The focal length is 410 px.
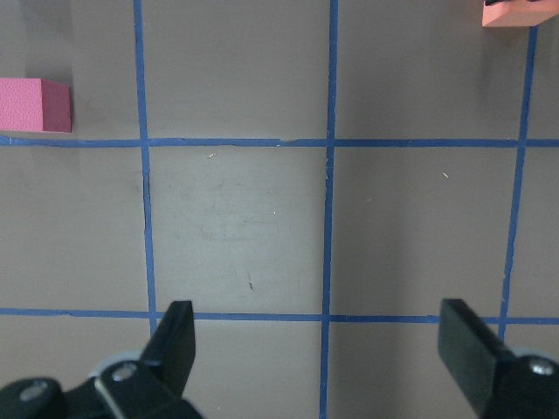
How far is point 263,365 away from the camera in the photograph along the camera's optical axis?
574 millimetres

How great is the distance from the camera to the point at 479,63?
0.497 meters

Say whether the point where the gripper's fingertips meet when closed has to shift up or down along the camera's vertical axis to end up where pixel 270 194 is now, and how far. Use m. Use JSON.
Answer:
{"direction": "up", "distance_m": 0.057}

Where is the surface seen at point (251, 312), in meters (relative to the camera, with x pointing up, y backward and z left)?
(-0.143, -0.561, 0.049)

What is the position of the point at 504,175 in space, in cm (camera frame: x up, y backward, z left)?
(4.1, -51.9, -27.7)

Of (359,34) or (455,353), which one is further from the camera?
(359,34)

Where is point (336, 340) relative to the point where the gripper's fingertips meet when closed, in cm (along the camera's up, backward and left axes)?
(-14.4, -40.5, -5.8)

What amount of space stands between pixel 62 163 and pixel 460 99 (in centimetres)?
51.6

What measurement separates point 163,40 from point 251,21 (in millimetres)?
112

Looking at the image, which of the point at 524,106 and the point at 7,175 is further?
the point at 7,175

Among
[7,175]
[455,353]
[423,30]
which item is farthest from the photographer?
[7,175]

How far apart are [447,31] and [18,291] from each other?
2.169ft

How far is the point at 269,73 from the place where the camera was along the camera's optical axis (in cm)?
50.7

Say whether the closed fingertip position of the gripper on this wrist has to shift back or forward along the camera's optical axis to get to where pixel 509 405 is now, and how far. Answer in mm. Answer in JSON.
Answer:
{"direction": "back", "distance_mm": 79}

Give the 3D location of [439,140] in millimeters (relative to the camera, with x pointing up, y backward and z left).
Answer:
(86, -514, -193)

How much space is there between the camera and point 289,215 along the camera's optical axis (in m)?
0.537

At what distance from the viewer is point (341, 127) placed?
51.6 centimetres

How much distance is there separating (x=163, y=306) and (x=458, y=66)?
0.495 m

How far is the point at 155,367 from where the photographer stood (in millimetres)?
108

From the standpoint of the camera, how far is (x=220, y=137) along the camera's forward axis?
523 mm

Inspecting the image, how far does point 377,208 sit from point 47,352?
0.506 meters

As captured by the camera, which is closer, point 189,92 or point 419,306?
point 189,92

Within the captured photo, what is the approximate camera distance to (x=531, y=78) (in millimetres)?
498

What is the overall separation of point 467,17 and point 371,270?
33.3cm

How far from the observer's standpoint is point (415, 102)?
1.665 ft

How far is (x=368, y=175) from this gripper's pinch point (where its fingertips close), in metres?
0.386

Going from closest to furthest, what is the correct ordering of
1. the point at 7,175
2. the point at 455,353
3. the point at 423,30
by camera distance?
the point at 455,353, the point at 423,30, the point at 7,175
